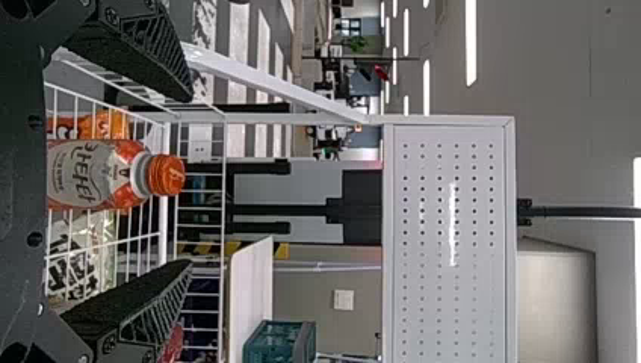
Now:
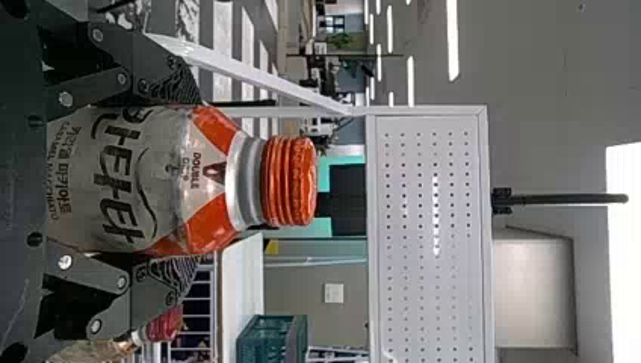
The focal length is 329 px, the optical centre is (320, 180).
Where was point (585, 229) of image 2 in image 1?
[610, 243]
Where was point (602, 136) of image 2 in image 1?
[629, 148]
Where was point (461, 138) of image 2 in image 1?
[486, 150]
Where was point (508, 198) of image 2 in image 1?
[528, 210]
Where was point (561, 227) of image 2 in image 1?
[584, 240]
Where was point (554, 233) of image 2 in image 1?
[575, 246]
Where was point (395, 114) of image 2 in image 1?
[414, 123]
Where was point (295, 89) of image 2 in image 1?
[307, 96]
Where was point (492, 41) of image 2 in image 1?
[512, 46]
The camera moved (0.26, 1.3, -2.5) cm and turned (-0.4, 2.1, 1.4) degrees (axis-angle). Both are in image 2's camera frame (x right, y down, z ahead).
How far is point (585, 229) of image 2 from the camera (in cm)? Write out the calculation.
Match in image 1: (610, 243)
Lens distortion: small
With the camera's turn undone = (610, 243) rotated by (0.4, -2.1, -1.4) degrees = (590, 232)
Disparity in x = 590 - 585 = 5 px, too small to triangulate
Estimated depth: about 193.0 cm
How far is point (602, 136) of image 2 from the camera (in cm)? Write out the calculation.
Match in image 1: (629, 148)
Lens distortion: small
With the camera's turn undone = (629, 148) rotated by (0.4, -2.1, -1.4) degrees = (606, 140)
Disparity in x = 606 - 602 = 4 px, too small to triangulate
Estimated depth: about 179.8 cm
